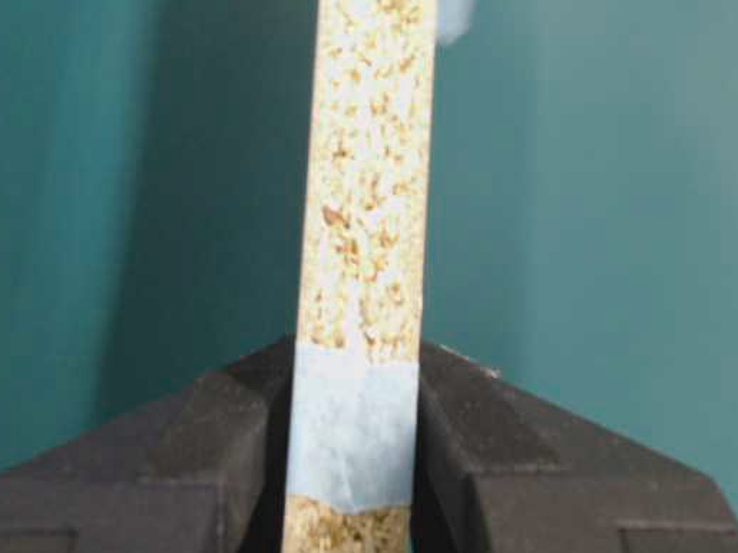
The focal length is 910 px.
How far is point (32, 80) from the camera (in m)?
0.20
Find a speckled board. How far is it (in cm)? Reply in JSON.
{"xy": [367, 175], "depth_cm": 12.3}
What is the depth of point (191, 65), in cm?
18.8
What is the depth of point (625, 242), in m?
0.17
